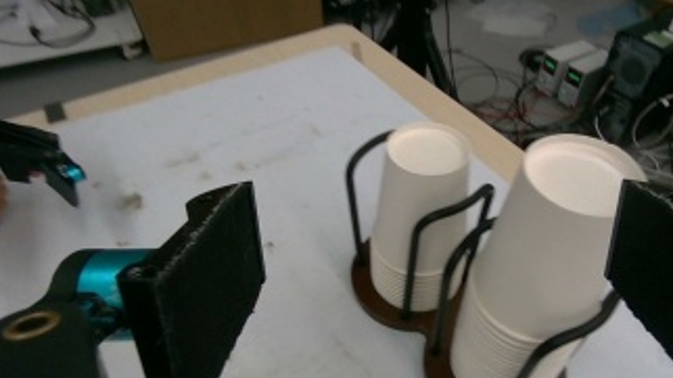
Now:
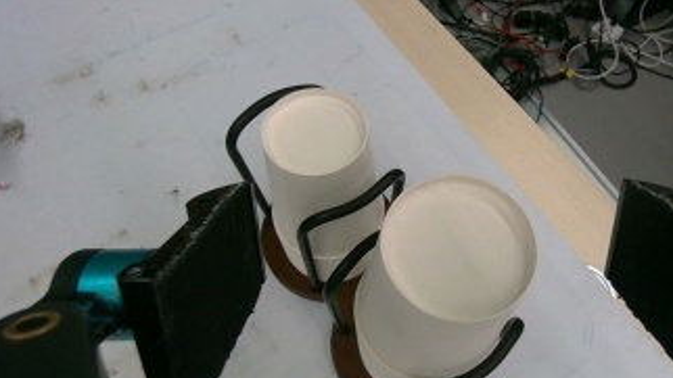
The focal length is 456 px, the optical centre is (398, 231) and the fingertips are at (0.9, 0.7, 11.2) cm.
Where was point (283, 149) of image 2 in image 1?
[402, 157]
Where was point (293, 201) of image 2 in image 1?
[409, 202]
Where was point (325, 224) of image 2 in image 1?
[435, 223]
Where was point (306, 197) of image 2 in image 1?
[420, 198]
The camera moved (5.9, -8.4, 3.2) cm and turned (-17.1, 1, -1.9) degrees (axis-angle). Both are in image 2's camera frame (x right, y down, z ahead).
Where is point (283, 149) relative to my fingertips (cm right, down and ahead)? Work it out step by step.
Match in image 1: (402, 157)
Lens distortion: small
Corrected for the turn = (402, 157) rotated by (17.1, -1, 1.9) degrees = (399, 6)
Parallax in y = 6 - 149 = -143 px
Pixels from centre = 6 - 231 = -225 px
Depth = (focal length * move down - pixels from centre * move ahead) / parallax = (456 * (-8.4) - (-225) * 3.2) / (-143) = (-3830.4 - (-720)) / (-143) = -3110.4 / (-143) = 21.8 cm
Right of the camera = (x - centre x) * depth / focal length = (283 - 398) * 21.8 / 456 = -5.5 cm
Down from the camera = (y - centre y) * depth / focal length = (149 - 231) * 21.8 / 456 = -3.9 cm
From the fingertips = (right, down, depth) - fingertips = (-5.5, -3.9, 21.8) - (0.9, 0.7, 11.2) = (-6.4, -4.6, 10.6) cm
If I closed now, would that point be between the fingertips? no
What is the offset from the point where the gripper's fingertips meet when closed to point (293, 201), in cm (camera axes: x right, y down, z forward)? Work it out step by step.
Match in image 1: (409, 202)
Lens distortion: small
Corrected for the turn = (409, 202) rotated by (17.1, -1, 1.9) degrees = (405, 59)
Parallax in y = 59 - 201 = -142 px
Pixels from centre = 59 - 231 = -172 px
Depth = (focal length * move down - pixels from centre * move ahead) / parallax = (456 * (-8.4) - (-172) * 3.2) / (-142) = (-3830.4 - (-550.4)) / (-142) = -3280 / (-142) = 23.1 cm
Right of the camera = (x - centre x) * depth / focal length = (293 - 398) * 23.1 / 456 = -5.3 cm
Down from the camera = (y - centre y) * depth / focal length = (201 - 231) * 23.1 / 456 = -1.5 cm
From the fingertips = (right, down, depth) - fingertips = (-5.3, -1.5, 23.1) - (0.9, 0.7, 11.2) = (-6.2, -2.2, 11.9) cm
If I closed now, would that point be between the fingertips? no
